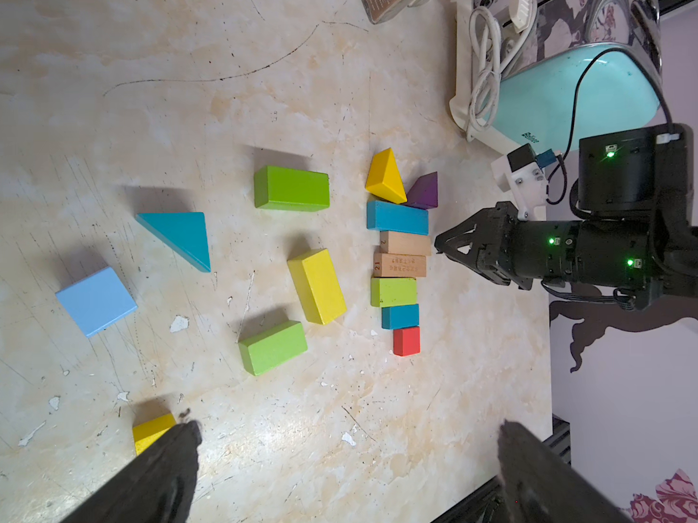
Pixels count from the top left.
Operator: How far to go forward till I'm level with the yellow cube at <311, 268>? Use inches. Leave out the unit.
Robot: 7.3
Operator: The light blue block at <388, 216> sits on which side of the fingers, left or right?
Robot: right
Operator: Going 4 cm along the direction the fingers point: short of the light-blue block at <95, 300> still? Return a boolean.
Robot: True
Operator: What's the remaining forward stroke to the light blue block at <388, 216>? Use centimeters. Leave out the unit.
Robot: 28.0
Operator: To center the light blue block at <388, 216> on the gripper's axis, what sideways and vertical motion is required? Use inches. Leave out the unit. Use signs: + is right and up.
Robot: 2.1, -1.2
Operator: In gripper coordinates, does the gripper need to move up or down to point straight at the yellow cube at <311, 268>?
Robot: down
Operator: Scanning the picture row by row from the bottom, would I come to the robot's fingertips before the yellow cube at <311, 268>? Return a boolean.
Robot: True
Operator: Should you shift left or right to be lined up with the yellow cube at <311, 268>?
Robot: left
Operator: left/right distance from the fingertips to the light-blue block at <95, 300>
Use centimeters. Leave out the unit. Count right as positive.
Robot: -14.6
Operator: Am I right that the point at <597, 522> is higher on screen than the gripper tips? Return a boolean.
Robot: False
